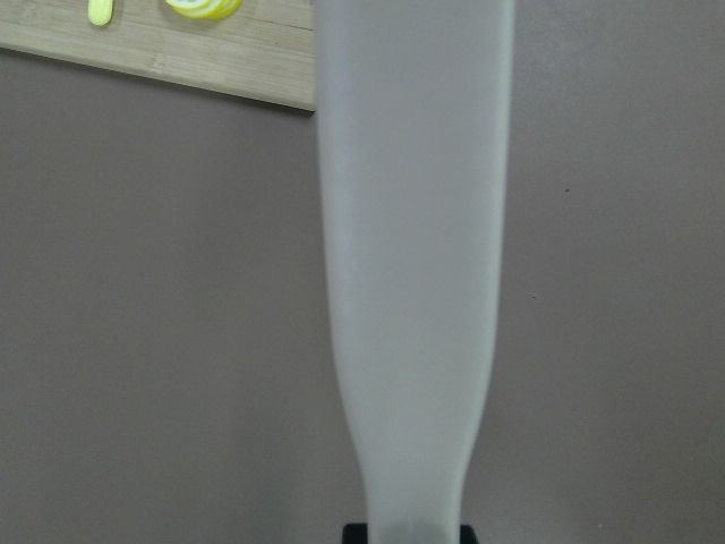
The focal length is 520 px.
**How far back from the lens is pixel column 193, row 159?
A: 0.775 m
B: 0.475 m**
B: 0.475 m

**depth from camera for pixel column 412, row 255
A: 0.078 m
B: 0.123 m**
B: 0.123 m

**From where this photo was taken, how far away is pixel column 425, row 151?
A: 0.121 m
B: 0.058 m**
A: 0.121 m

**Give me the range from the camera to pixel column 385, row 436.
A: 0.230 m
B: 0.417 m
C: 0.127 m
D: 0.755 m**
C: 0.127 m

**Where along the depth axis is pixel column 103, row 402, counting from the camera?
A: 0.484 m
B: 0.262 m
C: 0.895 m
D: 1.654 m**
A: 0.484 m

**How far away does pixel column 127, row 265 sit from the point where this was shot?
A: 0.482 m
B: 0.855 m
C: 0.271 m**
A: 0.482 m

**Compute the depth of pixel column 173, row 508 in camera coordinates.
A: 0.845 m
B: 1.492 m
C: 0.271 m
D: 0.478 m**
D: 0.478 m

